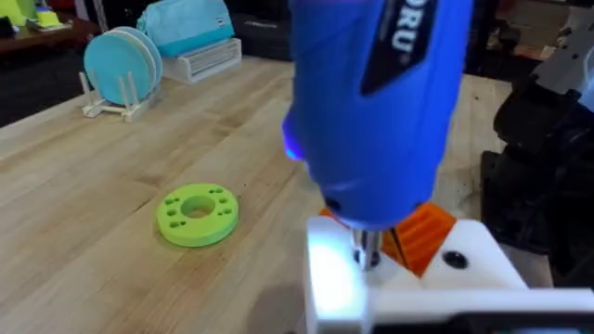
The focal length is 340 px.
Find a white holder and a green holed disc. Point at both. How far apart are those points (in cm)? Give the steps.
White holder: pixel (135, 107), depth ≈ 58.7 cm
Green holed disc: pixel (199, 208), depth ≈ 40.9 cm
Gap across the image ≈ 22.4 cm
Depth gap = 58.7 - 40.9 = 17.8 cm
Total distance = sqrt(gap across the image^2 + depth gap^2) = sqrt(22.4^2 + 17.8^2) = 28.6 cm
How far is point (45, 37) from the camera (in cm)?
126.1
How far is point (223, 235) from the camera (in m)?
0.373
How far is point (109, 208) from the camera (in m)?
0.407
